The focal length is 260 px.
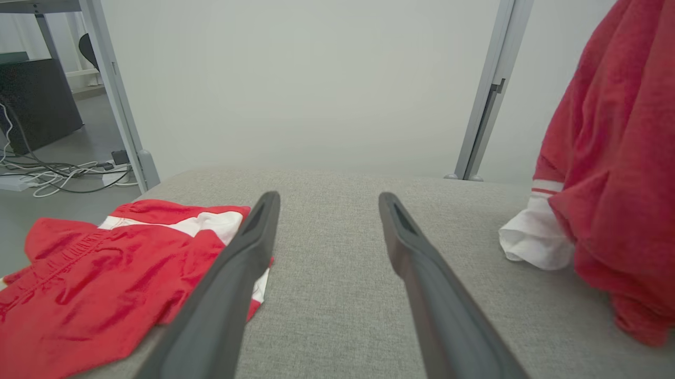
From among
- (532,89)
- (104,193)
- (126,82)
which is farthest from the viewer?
(104,193)

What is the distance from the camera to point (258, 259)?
0.257 feet

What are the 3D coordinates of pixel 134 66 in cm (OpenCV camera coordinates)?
(-55.8, -32.2, 69.0)

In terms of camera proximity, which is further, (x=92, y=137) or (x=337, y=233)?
(x=92, y=137)

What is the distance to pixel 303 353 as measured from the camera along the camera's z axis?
0.185 m

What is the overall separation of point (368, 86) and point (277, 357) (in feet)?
1.989

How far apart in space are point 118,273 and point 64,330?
0.050m

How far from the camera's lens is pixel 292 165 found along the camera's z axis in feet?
2.572

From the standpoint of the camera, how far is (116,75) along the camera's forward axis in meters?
0.715

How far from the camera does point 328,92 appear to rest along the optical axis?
66.7cm

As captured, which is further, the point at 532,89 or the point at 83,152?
the point at 83,152

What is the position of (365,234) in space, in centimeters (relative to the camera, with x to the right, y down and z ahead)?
(3.3, 6.0, 29.5)

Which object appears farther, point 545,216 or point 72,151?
point 72,151

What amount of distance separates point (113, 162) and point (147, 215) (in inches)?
47.99

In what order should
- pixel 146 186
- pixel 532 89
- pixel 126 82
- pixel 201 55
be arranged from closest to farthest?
pixel 532 89 → pixel 201 55 → pixel 126 82 → pixel 146 186

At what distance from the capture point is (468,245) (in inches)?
11.05

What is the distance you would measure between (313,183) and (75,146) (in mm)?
1725

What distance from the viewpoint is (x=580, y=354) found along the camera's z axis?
18.2 centimetres

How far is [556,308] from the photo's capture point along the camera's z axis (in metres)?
0.214

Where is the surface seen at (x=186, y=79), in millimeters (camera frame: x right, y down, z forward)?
(-408, -282, 692)

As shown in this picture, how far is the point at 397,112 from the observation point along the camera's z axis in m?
0.672

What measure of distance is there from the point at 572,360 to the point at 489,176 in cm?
62.3

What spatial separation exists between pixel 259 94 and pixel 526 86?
2.195ft
